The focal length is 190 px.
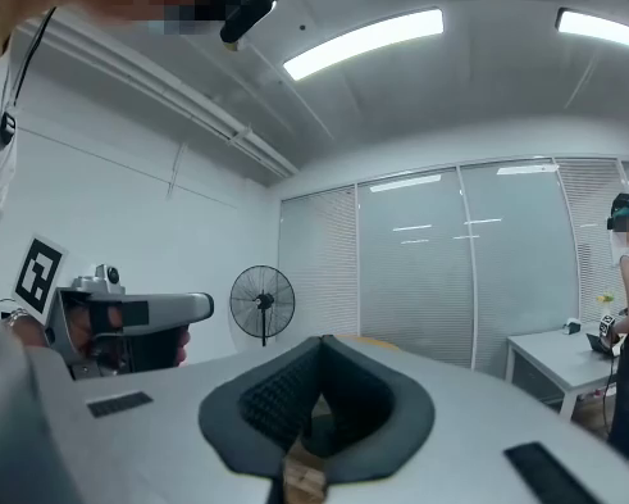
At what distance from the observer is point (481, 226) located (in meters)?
1.41

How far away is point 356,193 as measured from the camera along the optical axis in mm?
2052

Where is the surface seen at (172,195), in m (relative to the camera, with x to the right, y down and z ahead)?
(-1.355, -0.521, 1.569)

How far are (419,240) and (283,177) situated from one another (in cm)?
193.8

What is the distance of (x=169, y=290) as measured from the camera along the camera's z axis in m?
1.50

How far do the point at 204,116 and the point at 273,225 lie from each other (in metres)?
1.53

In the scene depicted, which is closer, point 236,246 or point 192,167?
point 192,167

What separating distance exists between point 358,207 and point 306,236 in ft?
2.28

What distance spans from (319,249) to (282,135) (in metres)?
1.92

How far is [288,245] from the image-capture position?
95.12 inches

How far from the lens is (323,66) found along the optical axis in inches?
44.25

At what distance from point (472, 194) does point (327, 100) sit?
6.945 ft

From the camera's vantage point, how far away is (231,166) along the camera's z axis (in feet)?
7.17

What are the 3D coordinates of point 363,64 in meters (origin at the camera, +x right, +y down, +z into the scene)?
(0.555, -2.169, 1.657)

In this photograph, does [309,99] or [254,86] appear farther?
[309,99]

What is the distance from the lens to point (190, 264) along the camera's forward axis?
169.6 centimetres

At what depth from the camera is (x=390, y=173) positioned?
6.162 ft

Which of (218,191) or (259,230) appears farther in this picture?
(259,230)

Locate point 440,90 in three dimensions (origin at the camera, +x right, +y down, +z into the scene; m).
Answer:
(1.523, -1.952, 1.655)

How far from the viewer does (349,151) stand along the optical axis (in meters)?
2.17

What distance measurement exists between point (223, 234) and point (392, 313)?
1.95 meters
